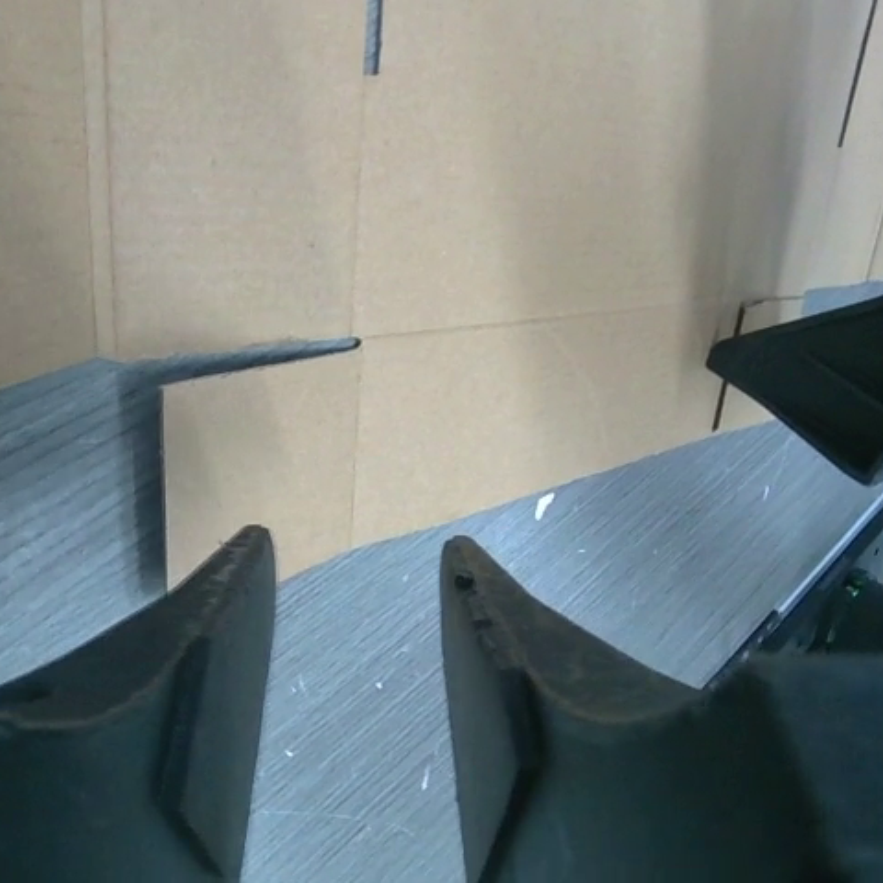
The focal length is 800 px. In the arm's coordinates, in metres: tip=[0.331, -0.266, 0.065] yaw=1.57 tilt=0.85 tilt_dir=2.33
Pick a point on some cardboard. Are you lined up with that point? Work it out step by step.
Cardboard: at (120, 179)
Going straight down, the gripper lands at: (221, 471)
Error right in the image ≈ -0.019 m
Error up in the image ≈ 0.064 m
Image right, in the arm's axes = (cos(yaw), sin(yaw)) = (cos(1.57), sin(1.57)) = (0.001, 1.000)
Image up, in the arm's axes = (-sin(yaw), cos(yaw)) = (-1.000, 0.001)
Move = error right × image right + error up × image up = -0.019 × (0.001, 1.000) + 0.064 × (-1.000, 0.001) = (-0.064, -0.019) m
Target = tip + move = (0.331, -0.266) + (-0.064, -0.019) = (0.267, -0.285) m
Length of the move = √((-0.064)² + (-0.019)²) = 0.067 m
Lined up (within 0.02 m)? 0.067 ≥ 0.02, so no
